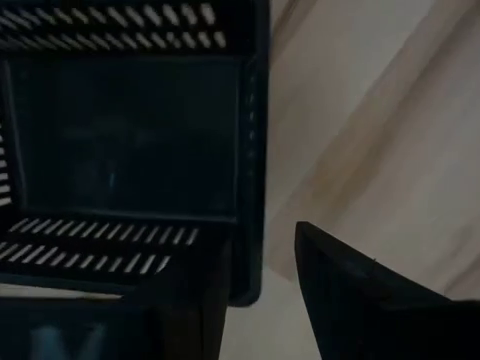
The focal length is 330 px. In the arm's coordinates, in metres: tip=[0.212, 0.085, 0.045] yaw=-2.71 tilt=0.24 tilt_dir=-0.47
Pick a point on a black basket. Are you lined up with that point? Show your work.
Black basket: pixel (92, 100)
Spot straight below the gripper: (276, 199)
Error right in the picture: about -0.098 m
Error up in the picture: about 0.053 m
Picture right, in the arm's axes = (cos(yaw), sin(yaw)) = (cos(-2.71), sin(-2.71)) = (-0.908, -0.418)
Picture up, in the arm's axes = (-sin(yaw), cos(yaw)) = (0.418, -0.908)
Move = error right * picture right + error up * picture up = -0.098 * (-0.908, -0.418) + 0.053 * (0.418, -0.908) = (0.111, -0.007) m
Target = tip + move = (0.212, 0.085) + (0.111, -0.007) = (0.323, 0.078) m
Length of the move = sqrt(0.111^2 + (-0.007)^2) = 0.111 m
Lined up (within 0.02 m)? 0.111 >= 0.02, so no
